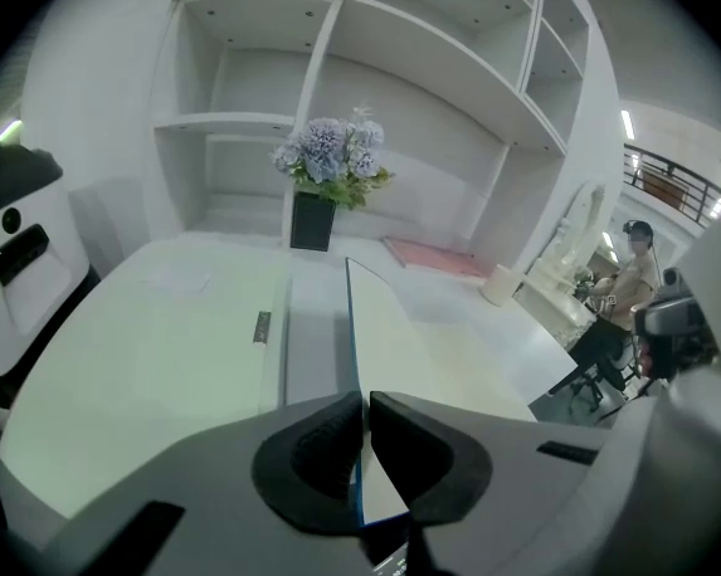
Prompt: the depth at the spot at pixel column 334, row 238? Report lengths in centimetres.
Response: About 55.3cm

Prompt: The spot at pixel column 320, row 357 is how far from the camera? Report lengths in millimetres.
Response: About 207mm

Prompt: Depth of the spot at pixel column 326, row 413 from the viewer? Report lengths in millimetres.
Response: About 75mm

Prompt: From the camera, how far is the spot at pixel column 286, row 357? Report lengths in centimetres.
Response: About 19.4cm

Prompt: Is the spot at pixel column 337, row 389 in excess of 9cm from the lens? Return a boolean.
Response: True

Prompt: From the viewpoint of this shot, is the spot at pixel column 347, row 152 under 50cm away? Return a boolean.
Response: True

